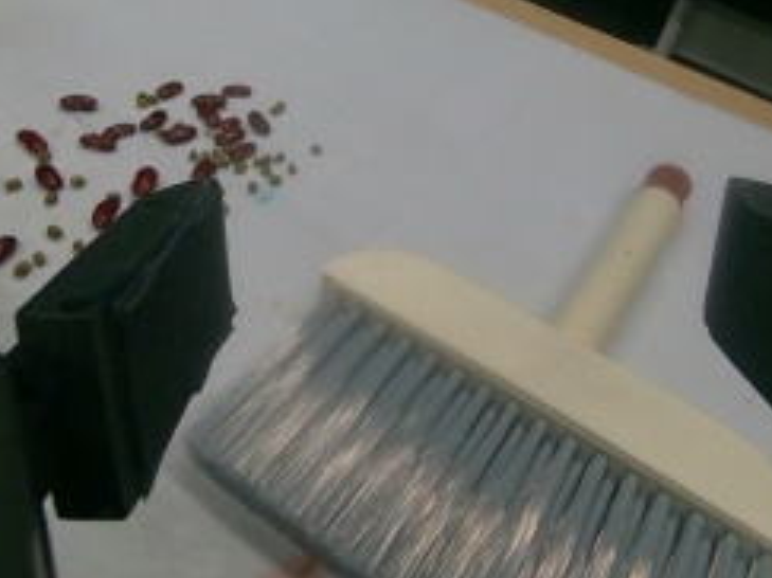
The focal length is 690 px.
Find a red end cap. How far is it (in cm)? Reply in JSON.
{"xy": [665, 176], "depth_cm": 33.3}
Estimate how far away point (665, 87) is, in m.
0.452
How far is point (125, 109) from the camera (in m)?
0.316
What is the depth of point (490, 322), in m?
0.226
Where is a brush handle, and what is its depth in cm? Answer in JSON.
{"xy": [592, 312], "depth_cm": 26.4}
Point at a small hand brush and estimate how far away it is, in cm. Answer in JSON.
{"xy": [436, 439], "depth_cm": 19.5}
